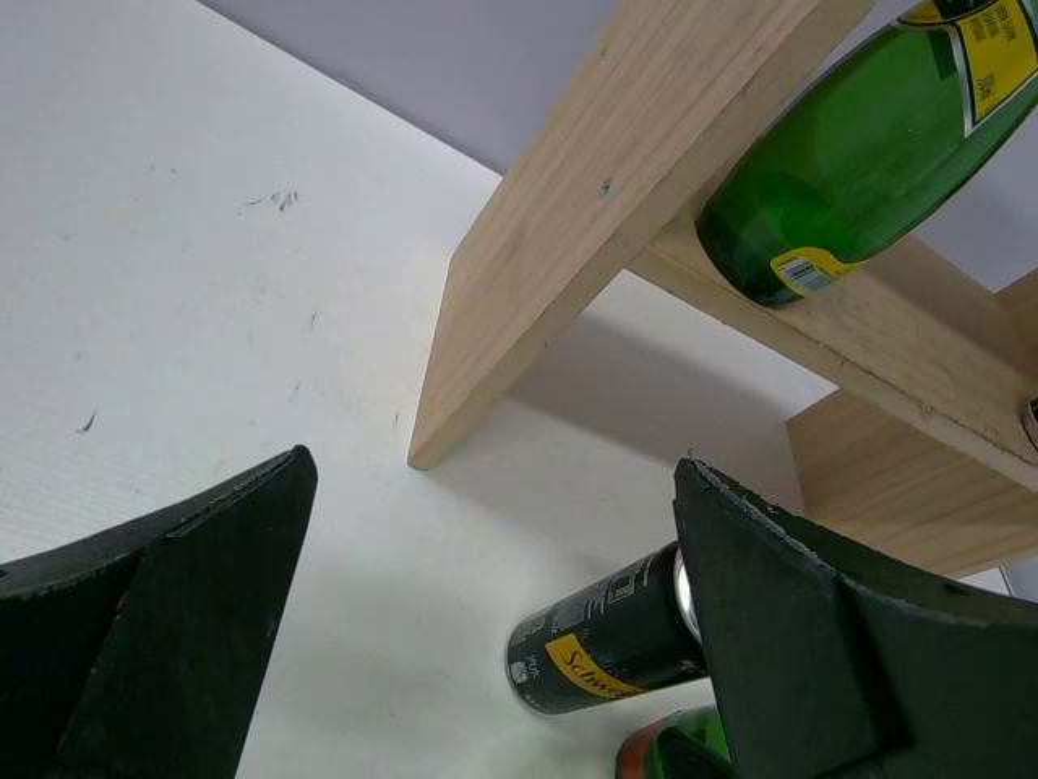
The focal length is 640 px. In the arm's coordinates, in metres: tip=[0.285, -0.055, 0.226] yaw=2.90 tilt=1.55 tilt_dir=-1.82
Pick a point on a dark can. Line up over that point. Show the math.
Dark can: at (621, 640)
Going straight down, the gripper lands at: (270, 671)
Gap right in the picture ≈ 0.126 m
Gap up in the picture ≈ 0.010 m
Picture right, in the arm's axes = (cos(yaw), sin(yaw)) = (cos(2.90), sin(2.90)) = (-0.971, 0.239)
Picture up, in the arm's axes = (-sin(yaw), cos(yaw)) = (-0.239, -0.971)
Move = gap right * picture right + gap up * picture up = 0.126 * (-0.971, 0.239) + 0.010 * (-0.239, -0.971) = (-0.125, 0.020) m
Goal = tip + move = (0.285, -0.055) + (-0.125, 0.020) = (0.160, -0.035) m
Length of the move = sqrt((-0.125)^2 + 0.020^2) = 0.127 m
Lined up to begin with (within 0.02 m)? 0.127 >= 0.02, so no
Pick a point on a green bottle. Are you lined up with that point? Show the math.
Green bottle: at (896, 129)
Going straight down, the gripper lands at: (270, 671)
Gap right in the picture ≈ 0.105 m
Gap up in the picture ≈ 0.125 m
Picture right, in the arm's axes = (cos(yaw), sin(yaw)) = (cos(2.90), sin(2.90)) = (-0.971, 0.239)
Picture up, in the arm's axes = (-sin(yaw), cos(yaw)) = (-0.239, -0.971)
Move = gap right * picture right + gap up * picture up = 0.105 * (-0.971, 0.239) + 0.125 * (-0.239, -0.971) = (-0.132, -0.096) m
Goal = tip + move = (0.285, -0.055) + (-0.132, -0.096) = (0.153, -0.151) m
Length of the move = sqrt((-0.132)^2 + (-0.096)^2) = 0.163 m
Lined up (within 0.02 m)? 0.163 >= 0.02, so no
